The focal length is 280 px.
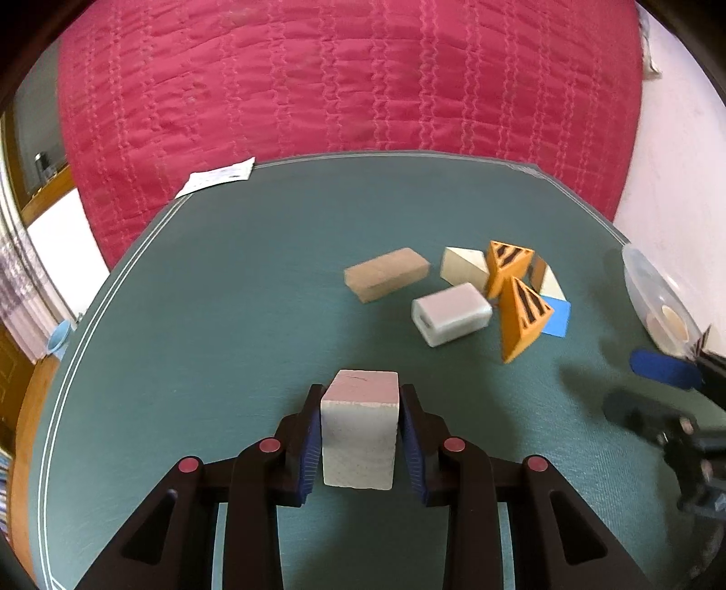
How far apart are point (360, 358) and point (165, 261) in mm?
242

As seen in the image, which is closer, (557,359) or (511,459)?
(511,459)

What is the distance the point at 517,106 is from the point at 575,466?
25.34 inches

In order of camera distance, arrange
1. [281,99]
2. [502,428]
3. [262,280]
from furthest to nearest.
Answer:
[281,99], [262,280], [502,428]

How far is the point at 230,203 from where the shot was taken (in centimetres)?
31.5

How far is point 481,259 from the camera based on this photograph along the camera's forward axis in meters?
0.173

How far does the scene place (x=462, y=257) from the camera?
0.175 meters

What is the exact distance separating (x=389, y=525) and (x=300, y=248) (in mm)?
218

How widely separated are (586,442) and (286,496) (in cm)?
16.4

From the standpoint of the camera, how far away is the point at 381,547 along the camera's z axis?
0.296 ft

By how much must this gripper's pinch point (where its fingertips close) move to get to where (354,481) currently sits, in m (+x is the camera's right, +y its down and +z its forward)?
(-0.004, 0.035, -0.029)

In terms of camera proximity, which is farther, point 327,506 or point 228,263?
point 228,263

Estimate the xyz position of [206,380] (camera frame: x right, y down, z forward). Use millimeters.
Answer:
(-97, 40, 149)

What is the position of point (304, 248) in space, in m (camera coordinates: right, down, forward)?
(-0.053, -0.059, 0.239)

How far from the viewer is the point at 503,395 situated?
0.467 ft

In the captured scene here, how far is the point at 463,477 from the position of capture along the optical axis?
61mm

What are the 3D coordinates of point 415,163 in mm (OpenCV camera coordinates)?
(81, -240, 391)

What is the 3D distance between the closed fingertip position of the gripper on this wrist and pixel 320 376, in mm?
33

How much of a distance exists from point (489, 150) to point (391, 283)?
506 mm

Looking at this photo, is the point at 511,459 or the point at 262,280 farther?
the point at 262,280

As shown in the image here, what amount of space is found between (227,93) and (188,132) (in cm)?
11.3

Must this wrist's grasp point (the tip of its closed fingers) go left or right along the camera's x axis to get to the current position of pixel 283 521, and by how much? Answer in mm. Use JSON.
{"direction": "left", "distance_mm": 37}

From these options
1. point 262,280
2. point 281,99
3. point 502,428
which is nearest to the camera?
point 502,428

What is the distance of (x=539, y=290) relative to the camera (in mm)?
172

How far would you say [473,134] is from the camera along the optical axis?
17.92 inches

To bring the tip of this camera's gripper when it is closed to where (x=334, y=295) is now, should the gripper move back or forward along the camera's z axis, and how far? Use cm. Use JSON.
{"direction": "forward", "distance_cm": 6.8}

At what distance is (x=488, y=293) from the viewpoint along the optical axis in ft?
0.612
